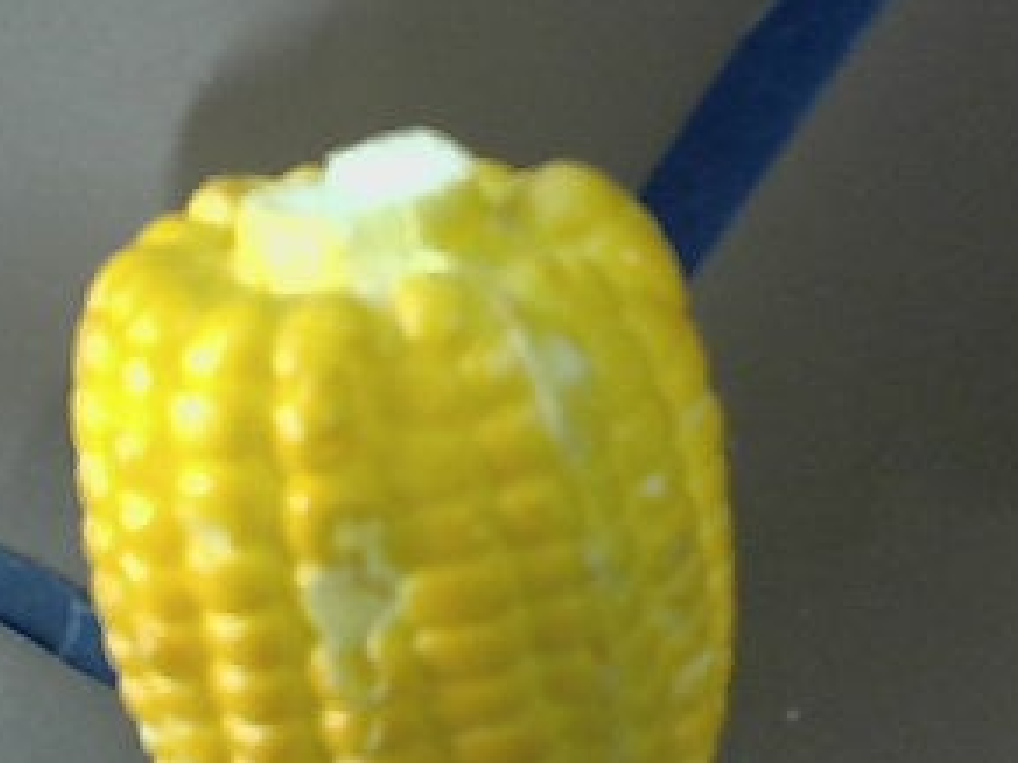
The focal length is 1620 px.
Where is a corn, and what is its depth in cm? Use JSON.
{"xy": [400, 425], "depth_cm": 11.1}
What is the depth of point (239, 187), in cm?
12.7
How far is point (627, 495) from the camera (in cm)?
11.6
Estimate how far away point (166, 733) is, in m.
0.13
